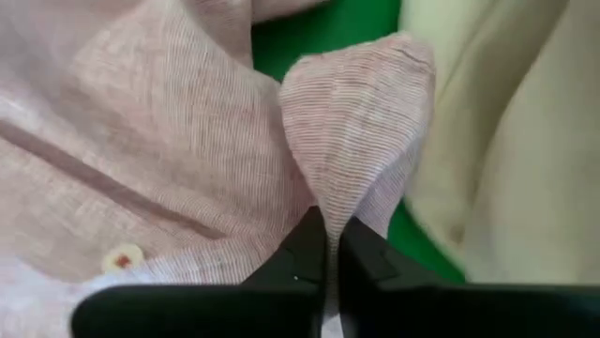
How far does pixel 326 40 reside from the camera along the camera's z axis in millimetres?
183

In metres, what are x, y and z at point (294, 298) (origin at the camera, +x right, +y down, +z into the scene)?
(-0.001, 0.015, 0.035)

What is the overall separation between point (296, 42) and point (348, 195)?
0.125 meters

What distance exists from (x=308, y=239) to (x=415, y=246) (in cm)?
12.4

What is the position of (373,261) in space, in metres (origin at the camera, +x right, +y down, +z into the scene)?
(0.016, 0.020, 0.065)

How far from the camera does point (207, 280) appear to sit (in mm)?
119

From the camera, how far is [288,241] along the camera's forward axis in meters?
0.074

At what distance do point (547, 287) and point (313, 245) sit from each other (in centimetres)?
4.5

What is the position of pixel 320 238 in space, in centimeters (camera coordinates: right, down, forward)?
(0.5, 1.7, 7.5)

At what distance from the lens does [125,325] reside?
36mm

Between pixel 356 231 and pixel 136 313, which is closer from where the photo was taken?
pixel 136 313

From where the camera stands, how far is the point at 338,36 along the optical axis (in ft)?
0.599

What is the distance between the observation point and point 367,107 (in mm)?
96

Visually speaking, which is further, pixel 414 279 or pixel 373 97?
pixel 373 97

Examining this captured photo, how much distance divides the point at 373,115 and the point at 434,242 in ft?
0.362

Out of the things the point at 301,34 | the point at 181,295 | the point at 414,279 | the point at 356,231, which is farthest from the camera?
the point at 301,34

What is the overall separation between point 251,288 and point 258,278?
0.080 feet

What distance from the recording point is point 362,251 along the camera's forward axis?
70mm

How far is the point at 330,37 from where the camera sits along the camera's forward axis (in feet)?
0.599

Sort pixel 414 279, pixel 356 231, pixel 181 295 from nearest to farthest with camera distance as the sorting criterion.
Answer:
1. pixel 181 295
2. pixel 414 279
3. pixel 356 231

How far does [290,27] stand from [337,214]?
136 millimetres

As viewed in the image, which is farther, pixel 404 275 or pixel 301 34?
pixel 301 34

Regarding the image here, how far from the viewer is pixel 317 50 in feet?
0.600
